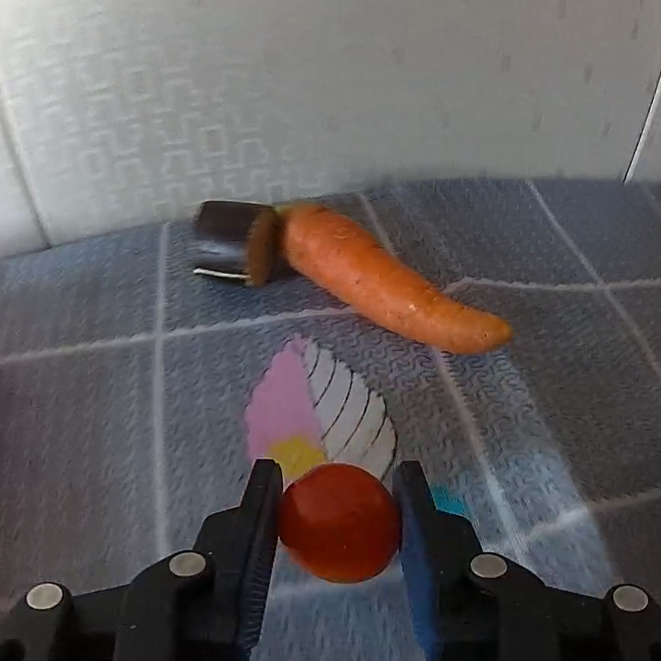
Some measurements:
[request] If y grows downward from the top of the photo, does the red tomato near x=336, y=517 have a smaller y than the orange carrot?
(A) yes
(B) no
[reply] B
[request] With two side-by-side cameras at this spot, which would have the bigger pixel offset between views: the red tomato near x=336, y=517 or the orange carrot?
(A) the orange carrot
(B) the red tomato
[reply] B
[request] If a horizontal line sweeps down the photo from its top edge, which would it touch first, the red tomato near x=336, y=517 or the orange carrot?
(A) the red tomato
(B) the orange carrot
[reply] B
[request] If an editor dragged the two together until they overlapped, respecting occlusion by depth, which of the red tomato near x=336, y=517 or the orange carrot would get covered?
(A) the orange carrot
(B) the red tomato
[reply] A
